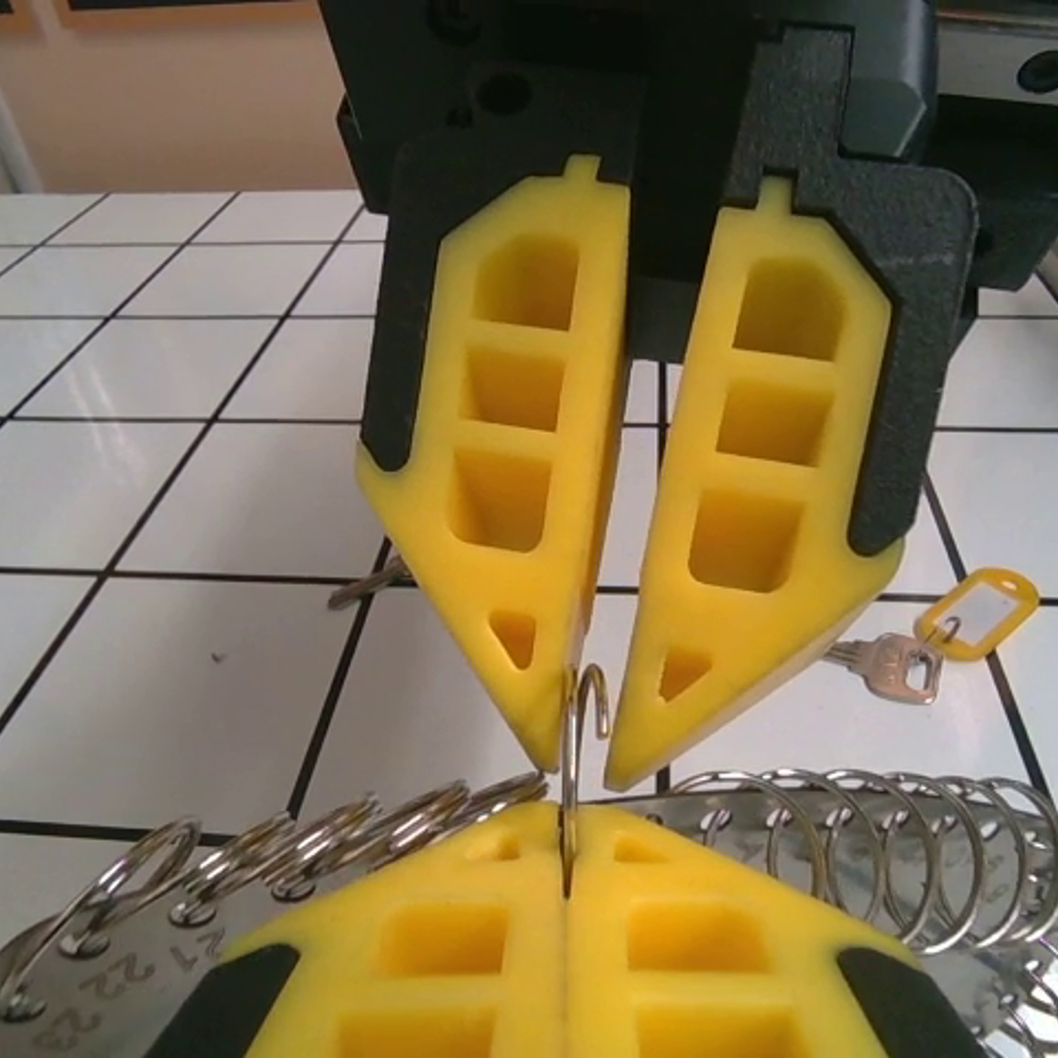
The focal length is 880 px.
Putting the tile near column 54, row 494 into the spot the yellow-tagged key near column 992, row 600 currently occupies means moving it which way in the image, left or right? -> Right.
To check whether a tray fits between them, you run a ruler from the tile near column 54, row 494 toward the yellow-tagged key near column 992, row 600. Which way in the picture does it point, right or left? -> Right.
